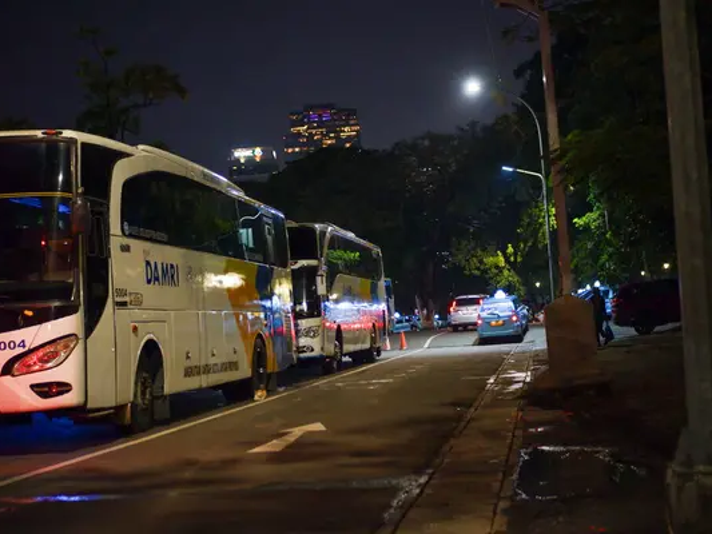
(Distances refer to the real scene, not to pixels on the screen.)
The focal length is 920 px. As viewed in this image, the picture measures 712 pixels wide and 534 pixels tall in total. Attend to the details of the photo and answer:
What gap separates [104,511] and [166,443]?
4.15 m

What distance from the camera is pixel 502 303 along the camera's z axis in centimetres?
3469

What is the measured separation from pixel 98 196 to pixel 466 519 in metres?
6.97

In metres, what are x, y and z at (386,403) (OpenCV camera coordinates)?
(0.54, 2.39, 16.02)

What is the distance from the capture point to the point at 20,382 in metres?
11.0

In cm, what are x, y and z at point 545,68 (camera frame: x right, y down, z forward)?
(330, -345, 1604)

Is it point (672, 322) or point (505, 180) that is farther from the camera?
point (505, 180)

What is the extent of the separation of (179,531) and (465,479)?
297cm

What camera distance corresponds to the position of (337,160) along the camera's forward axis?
2484 inches

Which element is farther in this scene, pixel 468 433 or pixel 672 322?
pixel 672 322

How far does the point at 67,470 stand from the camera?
1022 centimetres

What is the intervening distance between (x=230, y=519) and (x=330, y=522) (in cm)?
85

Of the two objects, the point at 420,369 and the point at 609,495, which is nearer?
the point at 609,495

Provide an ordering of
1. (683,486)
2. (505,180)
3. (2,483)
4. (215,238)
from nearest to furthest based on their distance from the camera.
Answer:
(683,486), (2,483), (215,238), (505,180)

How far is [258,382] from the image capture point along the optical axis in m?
19.2

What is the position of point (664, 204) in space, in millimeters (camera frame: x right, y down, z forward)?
(3935, -792, 11762)

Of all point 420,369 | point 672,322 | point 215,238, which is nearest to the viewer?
point 215,238

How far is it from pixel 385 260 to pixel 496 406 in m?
47.5

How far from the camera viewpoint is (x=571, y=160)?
1086 cm

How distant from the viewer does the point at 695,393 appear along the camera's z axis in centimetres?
613

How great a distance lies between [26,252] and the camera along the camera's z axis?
1127cm

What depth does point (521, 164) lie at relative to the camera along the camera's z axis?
139 feet

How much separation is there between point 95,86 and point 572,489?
24.2 metres
